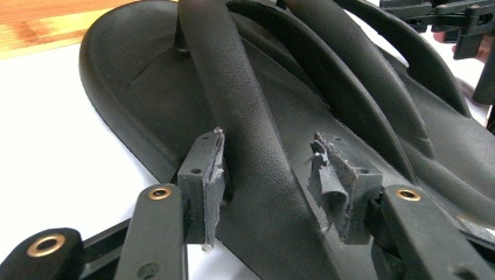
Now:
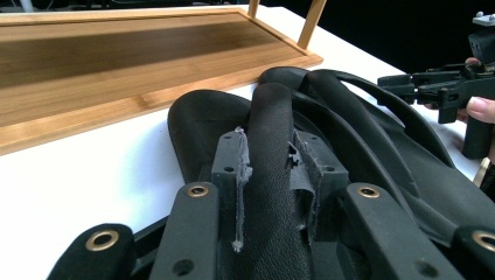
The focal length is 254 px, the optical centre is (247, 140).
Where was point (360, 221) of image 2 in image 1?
on the gripper
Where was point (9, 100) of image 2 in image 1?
out of view
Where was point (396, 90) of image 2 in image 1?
[404, 12]
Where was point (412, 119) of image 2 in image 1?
[421, 55]
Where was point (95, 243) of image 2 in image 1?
on the gripper
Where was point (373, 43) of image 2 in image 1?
out of view
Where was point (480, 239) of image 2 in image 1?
on the gripper
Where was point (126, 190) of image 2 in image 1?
out of view
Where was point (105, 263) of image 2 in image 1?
on the gripper
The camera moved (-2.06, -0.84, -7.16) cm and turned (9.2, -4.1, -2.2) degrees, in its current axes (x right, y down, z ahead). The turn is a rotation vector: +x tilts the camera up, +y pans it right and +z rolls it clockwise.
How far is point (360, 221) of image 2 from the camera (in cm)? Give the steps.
Match in image 1: it moves with the camera, so can't triangulate
Depth: about 6.2 cm
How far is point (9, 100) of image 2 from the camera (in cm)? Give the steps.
Match in image 1: out of view, so can't triangulate
Depth: about 22.0 cm
